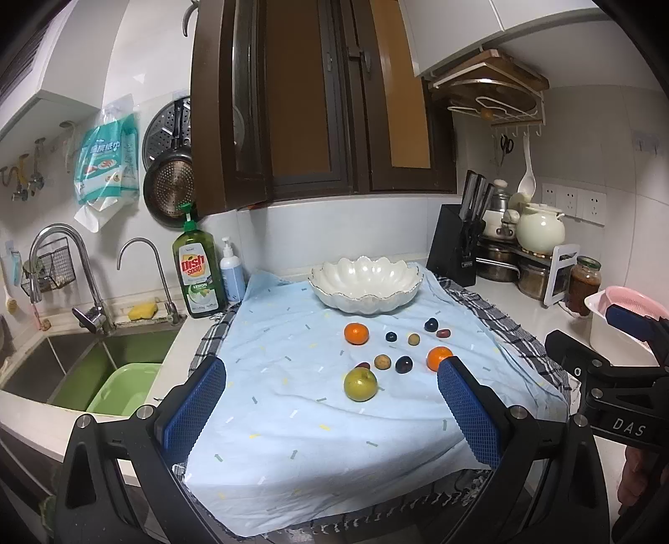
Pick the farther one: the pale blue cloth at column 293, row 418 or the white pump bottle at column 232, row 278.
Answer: The white pump bottle.
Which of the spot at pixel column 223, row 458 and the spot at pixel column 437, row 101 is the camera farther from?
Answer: The spot at pixel column 437, row 101.
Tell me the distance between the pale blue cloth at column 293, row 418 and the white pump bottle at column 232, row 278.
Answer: About 43.9 cm.
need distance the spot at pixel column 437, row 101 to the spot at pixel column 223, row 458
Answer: About 93.5 cm.
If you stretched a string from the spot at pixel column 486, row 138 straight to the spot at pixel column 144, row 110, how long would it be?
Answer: About 110.5 cm.
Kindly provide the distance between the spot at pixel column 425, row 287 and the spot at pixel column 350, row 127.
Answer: About 55.2 cm.
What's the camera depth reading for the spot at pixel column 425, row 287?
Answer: About 68.6 cm.
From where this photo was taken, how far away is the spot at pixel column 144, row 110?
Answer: About 46.6 cm.
